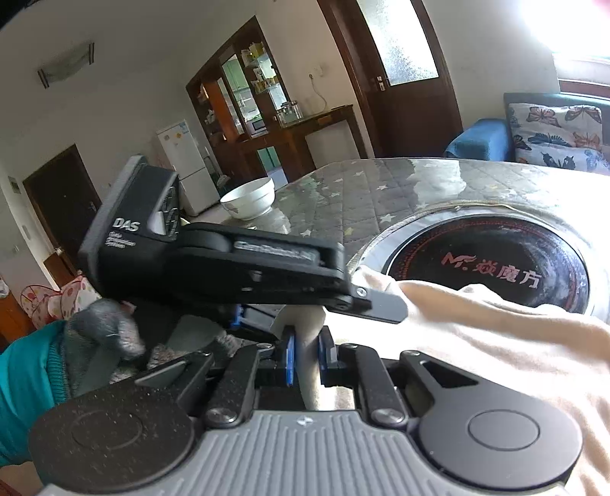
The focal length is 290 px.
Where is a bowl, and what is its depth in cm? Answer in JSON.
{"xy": [251, 200], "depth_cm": 58.4}
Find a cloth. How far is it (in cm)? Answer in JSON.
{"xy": [536, 367], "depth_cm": 14.1}
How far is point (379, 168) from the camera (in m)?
0.629
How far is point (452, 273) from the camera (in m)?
0.269
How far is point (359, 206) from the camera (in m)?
0.477
